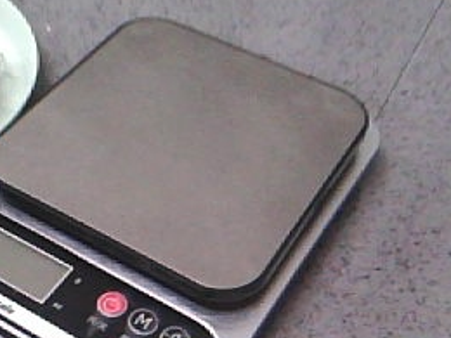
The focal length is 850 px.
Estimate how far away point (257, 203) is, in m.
0.366
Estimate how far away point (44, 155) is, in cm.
38.1
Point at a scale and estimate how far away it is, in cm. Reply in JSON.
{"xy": [124, 240], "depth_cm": 34.9}
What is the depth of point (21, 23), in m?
0.473
